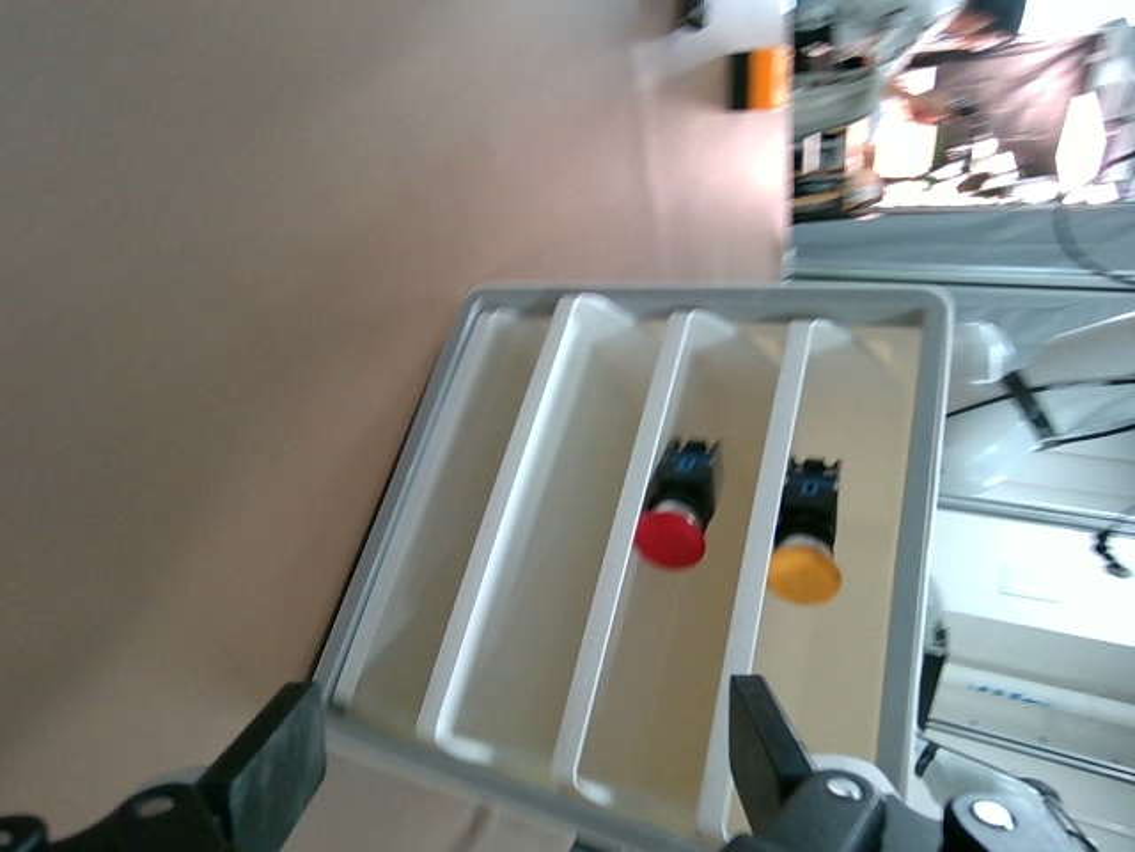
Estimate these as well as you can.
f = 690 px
[request] Give your best guess for how wide the red-capped button is.
[reply] About 1.4 inches across.
[request] From the camera, how far is the red-capped button?
[reply] It's 13.7 inches away.
